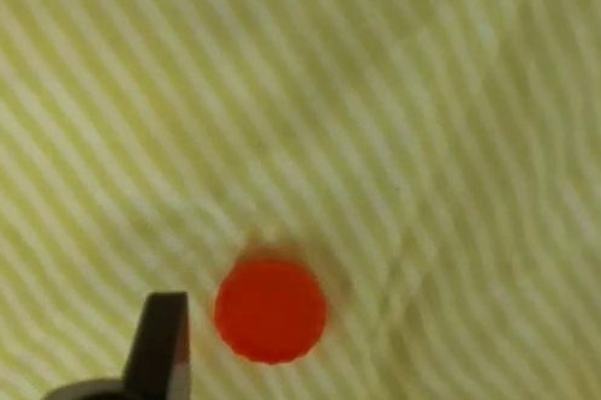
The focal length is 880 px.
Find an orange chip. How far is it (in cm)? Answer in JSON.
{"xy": [271, 310], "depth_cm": 25.2}
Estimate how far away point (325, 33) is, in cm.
23.2
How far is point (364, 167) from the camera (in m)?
0.246
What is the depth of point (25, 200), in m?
0.245
